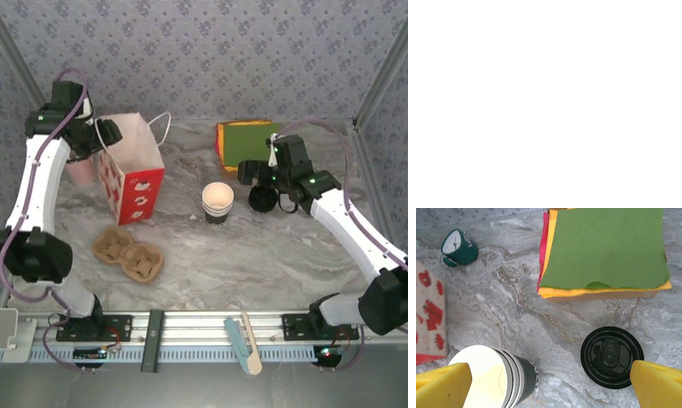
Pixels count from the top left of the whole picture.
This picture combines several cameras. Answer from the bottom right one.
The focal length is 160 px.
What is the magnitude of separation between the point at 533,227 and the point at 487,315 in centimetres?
26.7

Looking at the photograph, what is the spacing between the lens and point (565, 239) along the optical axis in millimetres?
326

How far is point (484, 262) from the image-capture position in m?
0.451

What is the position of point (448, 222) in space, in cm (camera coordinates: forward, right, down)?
(57.9, -36.4, -30.9)

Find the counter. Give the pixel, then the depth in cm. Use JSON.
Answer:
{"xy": [499, 303], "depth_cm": 38.7}

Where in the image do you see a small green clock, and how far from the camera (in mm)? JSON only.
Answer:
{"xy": [458, 249], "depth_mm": 417}

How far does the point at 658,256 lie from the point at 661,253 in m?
0.010

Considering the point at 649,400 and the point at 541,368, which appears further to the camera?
the point at 541,368

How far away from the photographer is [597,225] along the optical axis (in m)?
0.311

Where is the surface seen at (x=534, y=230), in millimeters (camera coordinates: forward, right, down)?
(437, -41, -210)

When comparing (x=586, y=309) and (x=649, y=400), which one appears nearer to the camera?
(x=649, y=400)

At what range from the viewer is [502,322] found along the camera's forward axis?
0.368 meters

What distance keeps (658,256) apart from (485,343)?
0.369 m

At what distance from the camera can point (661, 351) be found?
26.2 centimetres

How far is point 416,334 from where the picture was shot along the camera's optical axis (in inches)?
12.43

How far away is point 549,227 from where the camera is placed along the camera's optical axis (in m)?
0.353

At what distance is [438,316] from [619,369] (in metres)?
0.405

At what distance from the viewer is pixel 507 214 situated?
1.666 ft

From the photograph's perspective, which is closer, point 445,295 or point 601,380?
point 601,380
